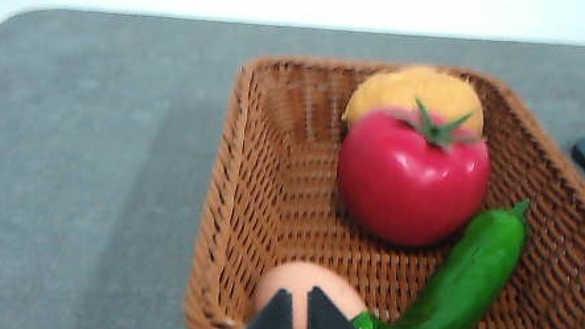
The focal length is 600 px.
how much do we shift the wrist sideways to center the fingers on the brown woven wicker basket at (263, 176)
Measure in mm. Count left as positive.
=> +23
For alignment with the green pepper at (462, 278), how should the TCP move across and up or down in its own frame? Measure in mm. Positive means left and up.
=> -76, -80
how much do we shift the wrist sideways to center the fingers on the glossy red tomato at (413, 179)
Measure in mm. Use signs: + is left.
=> -58
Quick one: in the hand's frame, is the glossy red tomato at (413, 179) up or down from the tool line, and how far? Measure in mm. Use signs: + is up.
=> -46
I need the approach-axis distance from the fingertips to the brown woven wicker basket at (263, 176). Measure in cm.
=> 22.3
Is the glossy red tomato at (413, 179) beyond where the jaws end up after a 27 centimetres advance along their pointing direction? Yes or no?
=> No.
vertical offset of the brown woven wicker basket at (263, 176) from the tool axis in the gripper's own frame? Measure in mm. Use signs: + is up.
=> -61
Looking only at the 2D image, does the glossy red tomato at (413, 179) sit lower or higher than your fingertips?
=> Higher.
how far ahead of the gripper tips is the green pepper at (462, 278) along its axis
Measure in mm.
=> 141
